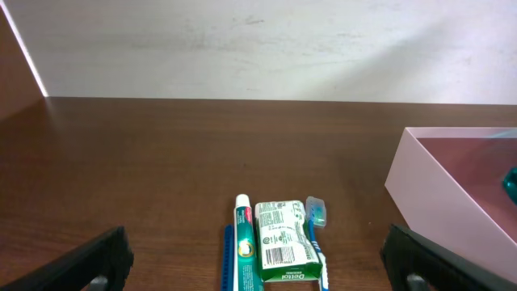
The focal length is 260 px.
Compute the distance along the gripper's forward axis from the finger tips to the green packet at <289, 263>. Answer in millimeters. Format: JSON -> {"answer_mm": 93}
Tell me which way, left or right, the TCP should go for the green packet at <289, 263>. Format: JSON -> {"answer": "right"}
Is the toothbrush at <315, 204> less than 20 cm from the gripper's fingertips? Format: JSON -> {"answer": false}
